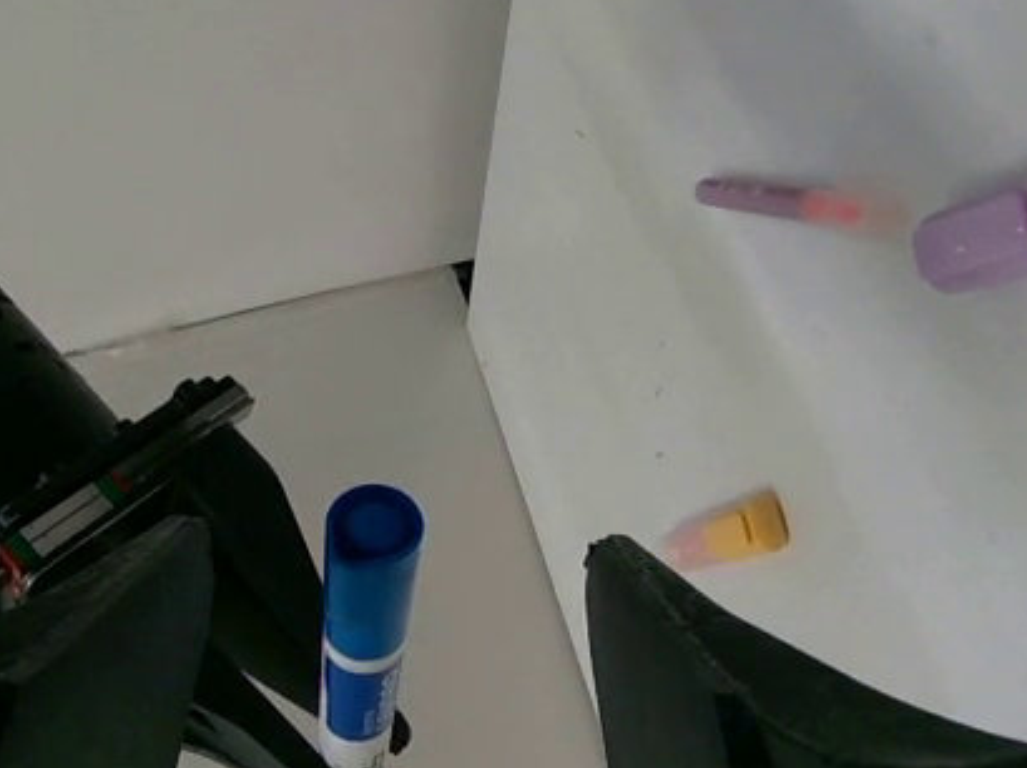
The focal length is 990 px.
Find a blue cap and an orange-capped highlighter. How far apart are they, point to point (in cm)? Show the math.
Blue cap: pixel (375, 520), depth ≈ 15.6 cm
Orange-capped highlighter: pixel (744, 530), depth ≈ 41.2 cm
Gap across the image ≈ 14.1 cm
Depth gap = 41.2 - 15.6 = 25.6 cm
Straight-line distance = √(gap across the image² + depth gap²) = √(14.1² + 25.6²) = 29.2 cm
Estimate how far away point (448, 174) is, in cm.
82.6
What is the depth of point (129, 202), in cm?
74.1
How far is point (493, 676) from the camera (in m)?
0.77
